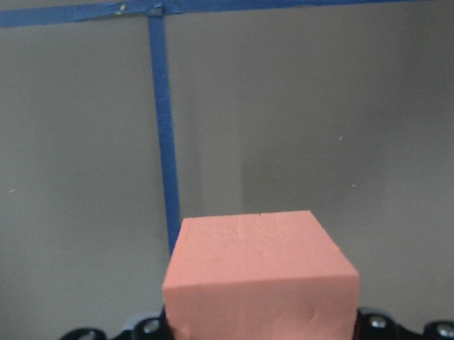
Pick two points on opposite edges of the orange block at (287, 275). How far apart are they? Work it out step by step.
Actual span ≈ 6.4 cm
Edges: (166, 275), (358, 275)
Span in the image = 358 - 166 = 192 px
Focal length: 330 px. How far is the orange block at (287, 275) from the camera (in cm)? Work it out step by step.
Depth = focal length · actual span / span in the image = 330 · 6.4 / 192 = 11.0 cm
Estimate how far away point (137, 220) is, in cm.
22.5
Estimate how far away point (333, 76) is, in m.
0.20
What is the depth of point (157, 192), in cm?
22.0
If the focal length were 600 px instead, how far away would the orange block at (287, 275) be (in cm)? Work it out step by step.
Depth = focal length · actual span / span in the image = 600 · 6.4 / 192 = 20.0 cm
